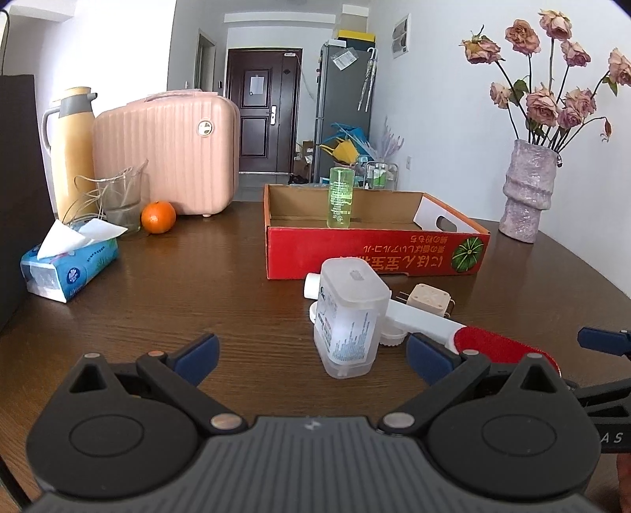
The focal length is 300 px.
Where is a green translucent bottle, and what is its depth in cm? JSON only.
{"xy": [342, 177], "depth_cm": 37.4}
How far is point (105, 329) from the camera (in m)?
0.25
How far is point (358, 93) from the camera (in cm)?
269.3
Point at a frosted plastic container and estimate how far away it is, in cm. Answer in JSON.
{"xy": [353, 298], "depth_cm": 20.5}
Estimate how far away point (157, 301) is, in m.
0.31
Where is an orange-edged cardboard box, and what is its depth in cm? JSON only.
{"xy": [386, 236], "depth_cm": 36.0}
